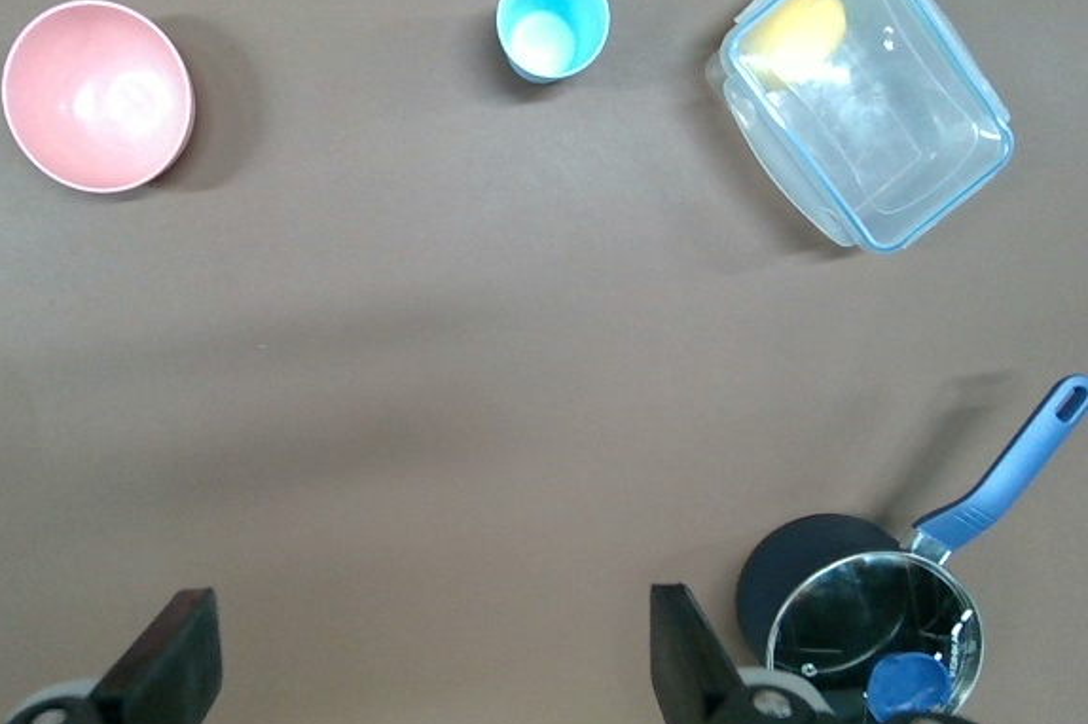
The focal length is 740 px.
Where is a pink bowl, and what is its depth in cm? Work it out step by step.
Location: (95, 84)
Opposite edges: (33, 162), (161, 33)
Size in pixels = sqrt((161 - 33)^2 + (162 - 33)^2) = 182 px
True size ≈ 13.8 cm
Depth = focal length * true size / size in pixels = 740 * 13.8 / 182 = 56.1 cm
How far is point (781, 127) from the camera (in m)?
0.511
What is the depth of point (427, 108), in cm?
58.7
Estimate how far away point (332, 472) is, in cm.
62.8
